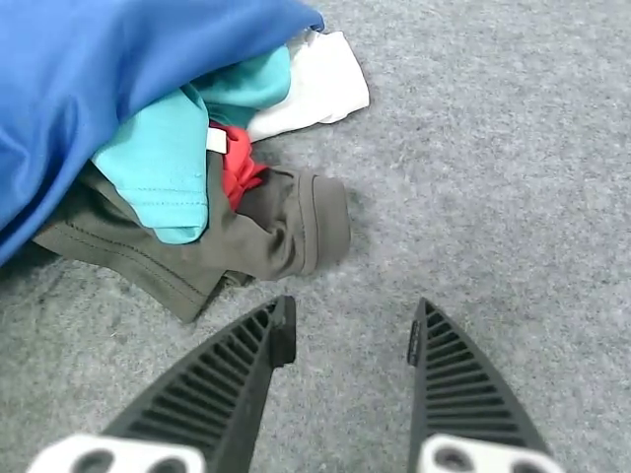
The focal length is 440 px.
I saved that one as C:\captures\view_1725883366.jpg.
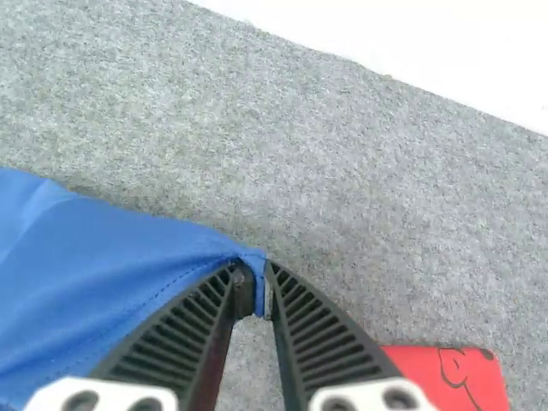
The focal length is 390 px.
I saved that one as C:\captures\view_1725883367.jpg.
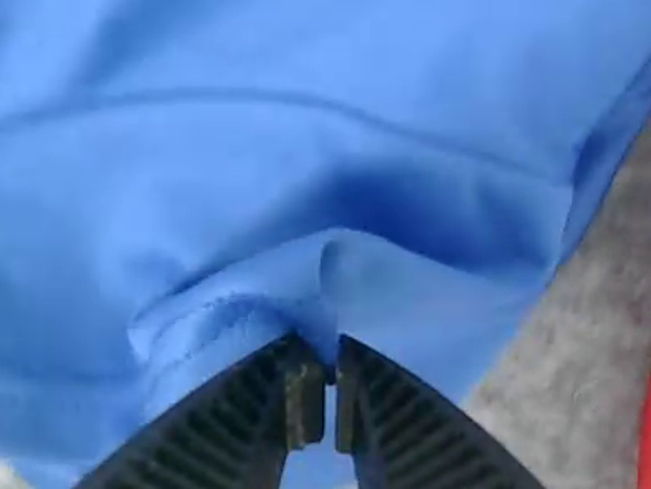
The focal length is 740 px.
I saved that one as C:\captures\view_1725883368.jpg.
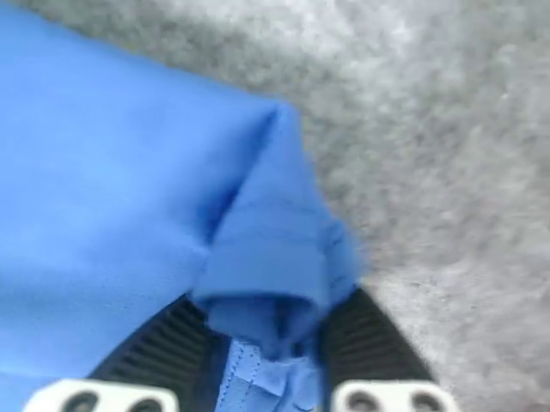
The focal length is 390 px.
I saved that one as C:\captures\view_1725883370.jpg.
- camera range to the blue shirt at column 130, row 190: 9.6 cm.
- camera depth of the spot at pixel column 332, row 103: 9.1 cm.
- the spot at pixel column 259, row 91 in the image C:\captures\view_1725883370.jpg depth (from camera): 9.0 cm.
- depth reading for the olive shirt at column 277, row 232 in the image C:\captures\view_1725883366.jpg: 22.5 cm.
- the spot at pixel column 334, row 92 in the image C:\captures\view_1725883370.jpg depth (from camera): 9.0 cm.
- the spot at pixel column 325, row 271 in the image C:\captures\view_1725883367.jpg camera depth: 27.4 cm.
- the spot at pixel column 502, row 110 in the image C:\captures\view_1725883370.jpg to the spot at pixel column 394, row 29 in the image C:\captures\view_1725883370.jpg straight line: 3.2 cm.
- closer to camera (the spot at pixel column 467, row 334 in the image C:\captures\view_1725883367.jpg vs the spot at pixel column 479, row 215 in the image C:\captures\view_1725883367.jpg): The spot at pixel column 467, row 334 in the image C:\captures\view_1725883367.jpg.
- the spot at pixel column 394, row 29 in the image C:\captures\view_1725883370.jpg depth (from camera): 8.4 cm.
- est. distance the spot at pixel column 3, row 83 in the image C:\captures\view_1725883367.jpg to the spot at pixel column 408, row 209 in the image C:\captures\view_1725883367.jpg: 31.0 cm.
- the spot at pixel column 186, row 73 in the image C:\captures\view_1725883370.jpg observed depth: 8.8 cm.
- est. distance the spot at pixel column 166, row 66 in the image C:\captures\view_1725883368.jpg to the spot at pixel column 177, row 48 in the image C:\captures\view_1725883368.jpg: 0.4 cm.
